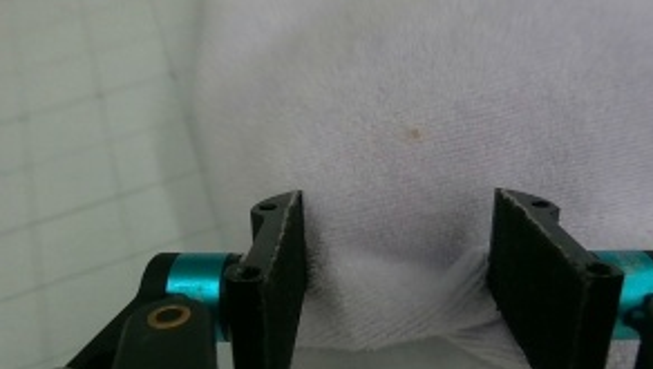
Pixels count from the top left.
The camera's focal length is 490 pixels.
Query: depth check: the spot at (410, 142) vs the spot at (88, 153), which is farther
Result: the spot at (88, 153)
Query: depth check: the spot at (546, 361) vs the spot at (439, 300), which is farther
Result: the spot at (439, 300)
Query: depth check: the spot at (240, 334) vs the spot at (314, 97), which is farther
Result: the spot at (314, 97)
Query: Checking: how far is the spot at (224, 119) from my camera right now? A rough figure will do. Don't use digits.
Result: fourteen centimetres
